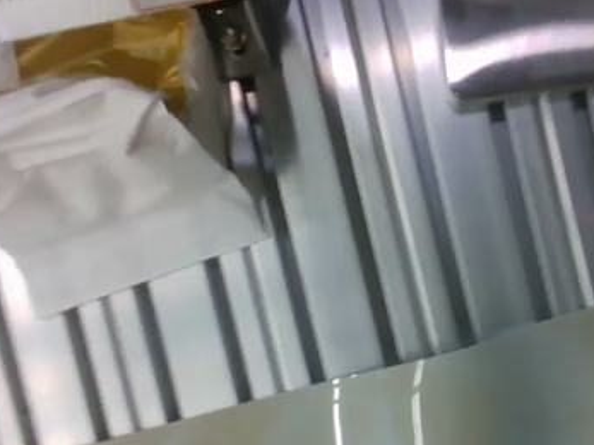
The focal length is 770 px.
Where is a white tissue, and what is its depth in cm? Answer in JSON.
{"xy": [88, 183], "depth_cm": 36.9}
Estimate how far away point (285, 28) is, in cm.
38.8
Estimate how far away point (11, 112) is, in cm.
34.0
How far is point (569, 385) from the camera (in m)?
0.381
